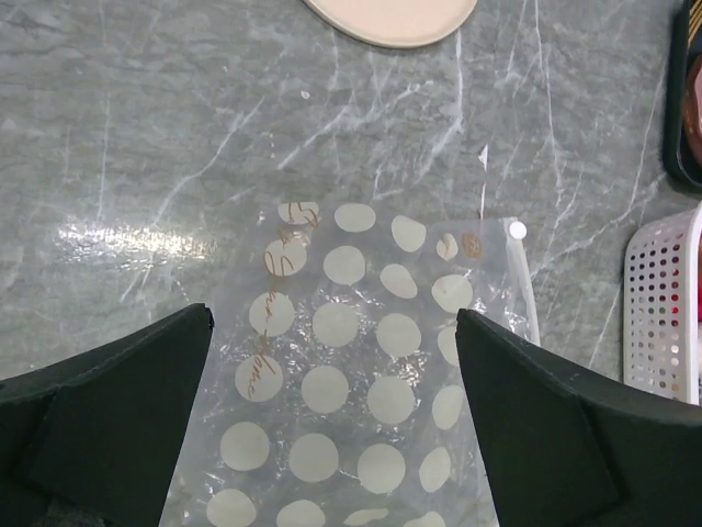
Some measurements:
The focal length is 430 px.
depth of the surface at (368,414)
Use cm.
26.9

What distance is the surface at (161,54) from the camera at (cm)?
31.4

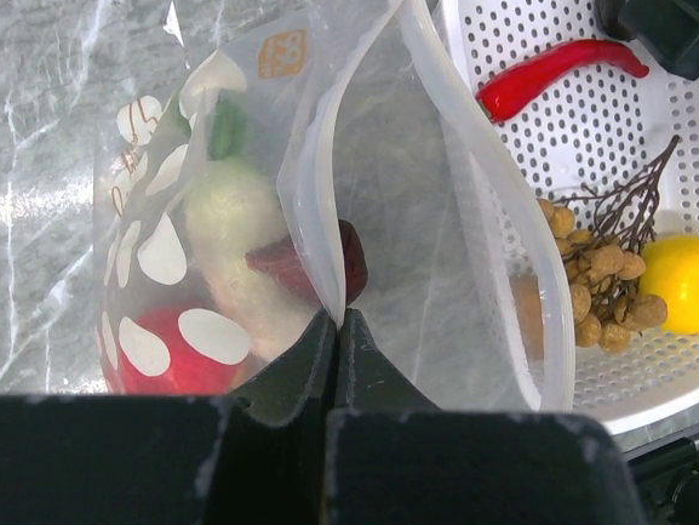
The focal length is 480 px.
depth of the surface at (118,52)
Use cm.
30.2

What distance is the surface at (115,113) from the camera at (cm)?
30.6

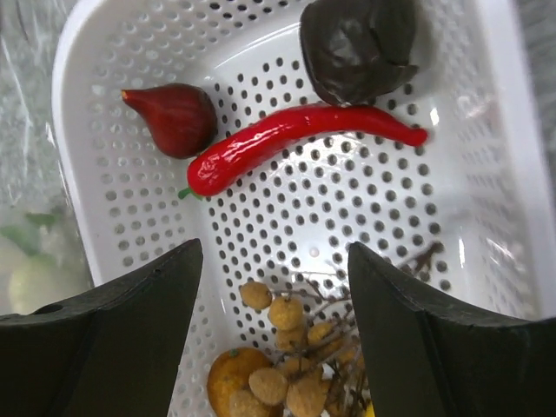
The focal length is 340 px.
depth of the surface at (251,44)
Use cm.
23.4

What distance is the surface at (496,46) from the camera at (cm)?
10.9

